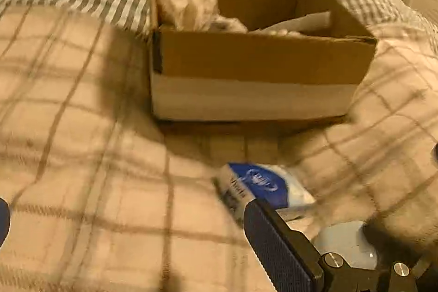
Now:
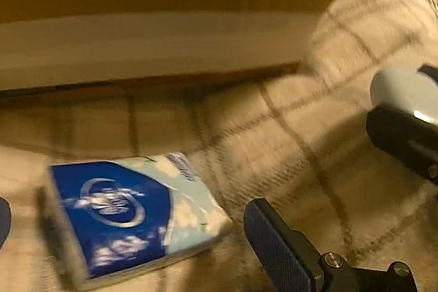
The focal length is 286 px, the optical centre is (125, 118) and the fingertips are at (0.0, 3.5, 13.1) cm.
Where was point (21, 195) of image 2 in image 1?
[204, 179]
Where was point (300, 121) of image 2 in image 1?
[346, 149]
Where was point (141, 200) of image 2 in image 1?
[274, 181]
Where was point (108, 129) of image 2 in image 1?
[232, 153]
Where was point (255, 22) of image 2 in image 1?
[319, 91]
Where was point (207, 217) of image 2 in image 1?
[303, 193]
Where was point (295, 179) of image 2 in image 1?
[345, 178]
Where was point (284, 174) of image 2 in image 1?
[339, 176]
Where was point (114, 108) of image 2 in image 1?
[235, 140]
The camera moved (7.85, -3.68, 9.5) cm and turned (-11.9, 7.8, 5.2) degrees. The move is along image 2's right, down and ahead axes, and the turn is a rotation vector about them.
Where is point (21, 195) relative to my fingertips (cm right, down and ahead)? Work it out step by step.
Match in image 1: (204, 179)
Lens distortion: too large to triangulate
Depth ≈ 12.2 cm
Right of the camera ≈ -4.8 cm
Down from the camera ≈ 3.5 cm
From the fingertips = (right, down, depth) − fingertips = (-4.8, 3.5, 12.2) − (0.0, 3.5, 13.1) = (-4.8, 0.0, -0.9) cm
Would the fingertips close on that exact spot? maybe
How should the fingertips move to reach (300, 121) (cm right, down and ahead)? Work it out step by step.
Match in image 1: (346, 149)
Lens distortion: too large to triangulate
Depth ≈ 14.0 cm
Right of the camera ≈ 9.9 cm
Down from the camera ≈ 0.2 cm
From the fingertips = (right, down, depth) − fingertips = (9.9, 0.2, 14.0) − (0.0, 3.5, 13.1) = (9.9, -3.3, 0.9) cm
Would the fingertips close on that exact spot? no
